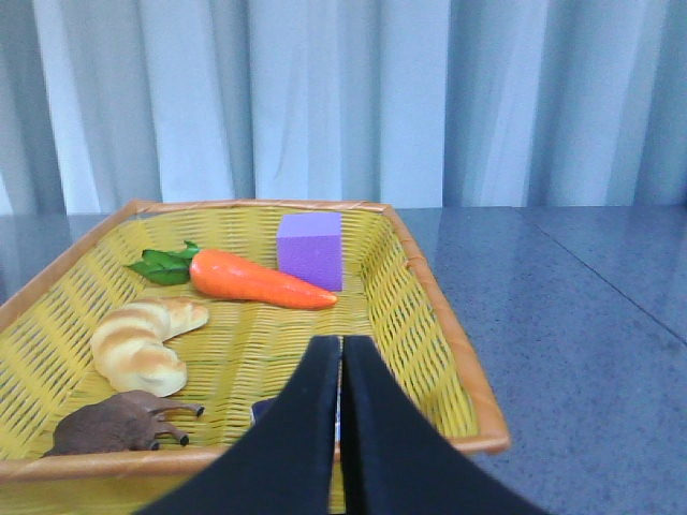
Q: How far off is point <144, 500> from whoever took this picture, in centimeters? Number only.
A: 22.9
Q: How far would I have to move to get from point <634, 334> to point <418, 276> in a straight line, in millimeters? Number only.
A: 197
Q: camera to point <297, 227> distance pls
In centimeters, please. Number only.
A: 50.2
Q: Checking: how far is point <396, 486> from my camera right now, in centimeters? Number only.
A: 6.2
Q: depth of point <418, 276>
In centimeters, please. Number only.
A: 40.3
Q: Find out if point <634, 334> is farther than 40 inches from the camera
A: no
